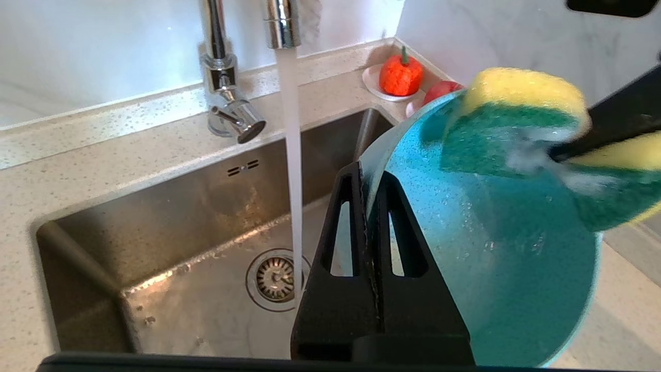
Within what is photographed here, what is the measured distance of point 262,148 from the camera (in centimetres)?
49.1

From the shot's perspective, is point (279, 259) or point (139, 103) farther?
point (279, 259)

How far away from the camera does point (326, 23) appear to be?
1.700 feet

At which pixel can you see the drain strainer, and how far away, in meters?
(276,279), 0.585 meters

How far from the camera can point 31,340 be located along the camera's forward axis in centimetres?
29.3

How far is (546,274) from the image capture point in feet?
0.474

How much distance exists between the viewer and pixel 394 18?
58.9 centimetres

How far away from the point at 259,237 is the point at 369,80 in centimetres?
34.5

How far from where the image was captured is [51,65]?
356mm

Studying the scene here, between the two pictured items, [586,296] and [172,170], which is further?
[172,170]

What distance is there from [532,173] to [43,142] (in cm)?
50.2

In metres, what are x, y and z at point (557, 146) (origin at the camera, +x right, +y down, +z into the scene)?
(0.082, -0.016, 0.122)

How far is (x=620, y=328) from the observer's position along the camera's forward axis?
0.379 metres

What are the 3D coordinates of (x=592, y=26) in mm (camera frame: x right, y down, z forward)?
(293, -187, 377)

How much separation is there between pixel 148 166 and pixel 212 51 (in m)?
0.168

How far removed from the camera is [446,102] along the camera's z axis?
0.421ft

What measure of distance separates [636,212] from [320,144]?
0.474 meters

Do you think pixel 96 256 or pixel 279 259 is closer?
pixel 96 256

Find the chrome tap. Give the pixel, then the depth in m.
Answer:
(217,57), 0.373 m
